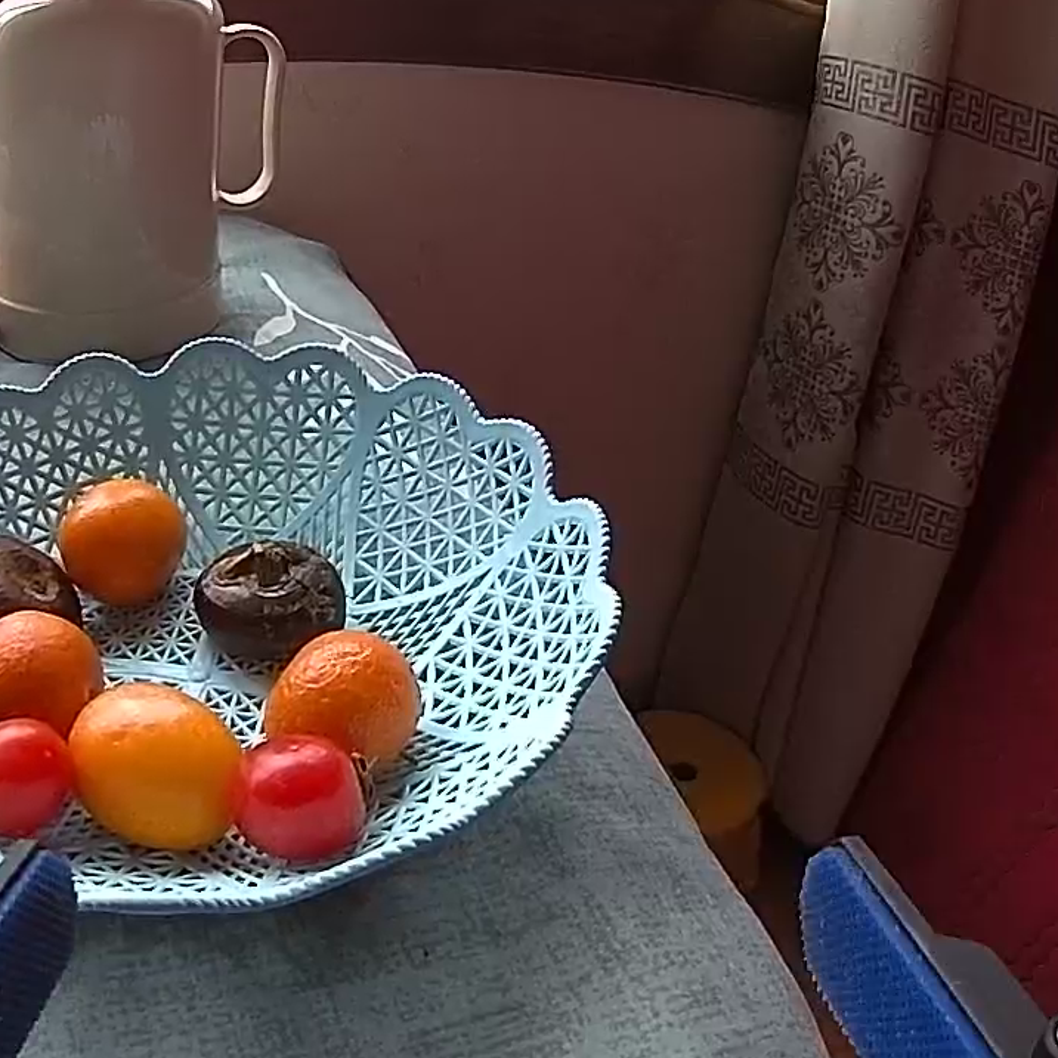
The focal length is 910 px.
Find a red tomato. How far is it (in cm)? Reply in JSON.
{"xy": [296, 785], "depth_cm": 18.5}
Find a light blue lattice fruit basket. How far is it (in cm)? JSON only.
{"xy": [444, 531], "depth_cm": 28.0}
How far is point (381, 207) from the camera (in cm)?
68.7
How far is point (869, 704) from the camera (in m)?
0.918
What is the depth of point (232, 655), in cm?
25.5
